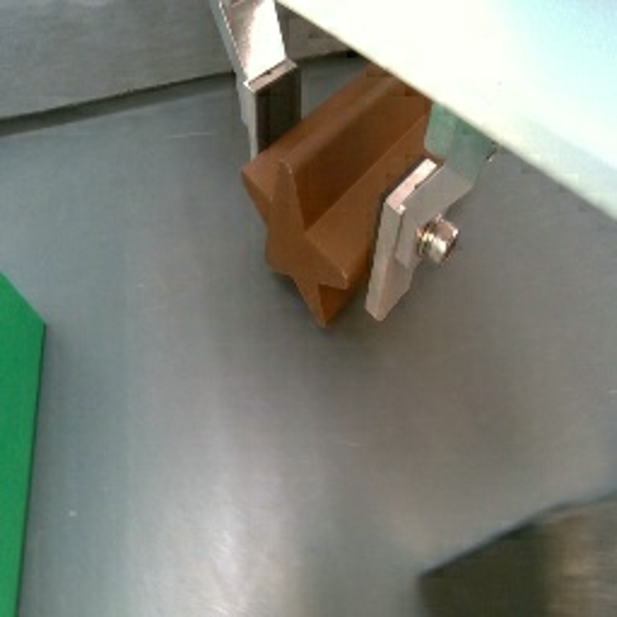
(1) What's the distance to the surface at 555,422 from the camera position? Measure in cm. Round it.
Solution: 14 centimetres.
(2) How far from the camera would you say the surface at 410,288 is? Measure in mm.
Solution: 164 millimetres.
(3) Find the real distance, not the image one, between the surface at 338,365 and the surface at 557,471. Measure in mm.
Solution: 82 millimetres.
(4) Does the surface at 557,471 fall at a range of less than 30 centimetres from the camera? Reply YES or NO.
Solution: YES.
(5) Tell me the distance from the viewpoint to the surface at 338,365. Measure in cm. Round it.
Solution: 15 centimetres.
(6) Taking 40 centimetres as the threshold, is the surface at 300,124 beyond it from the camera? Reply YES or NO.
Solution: NO.
